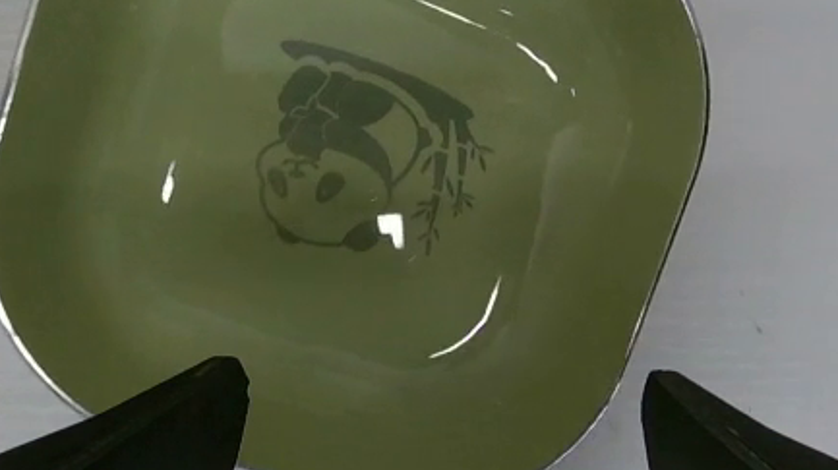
Along the approach vector, what's the offset from the TCP to the green plate at <351, 126>, in inches?

Approximately 2.9 inches.

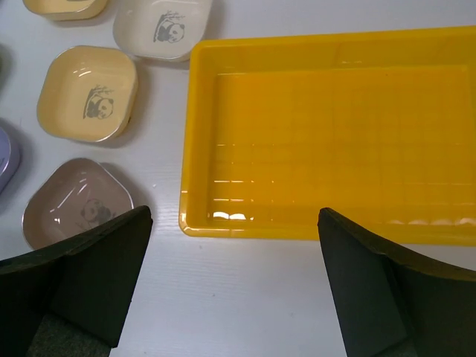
Along the approach vector, what's the offset from the TCP to the yellow plate at <90, 88>, in inches?

Approximately 12.3 inches.

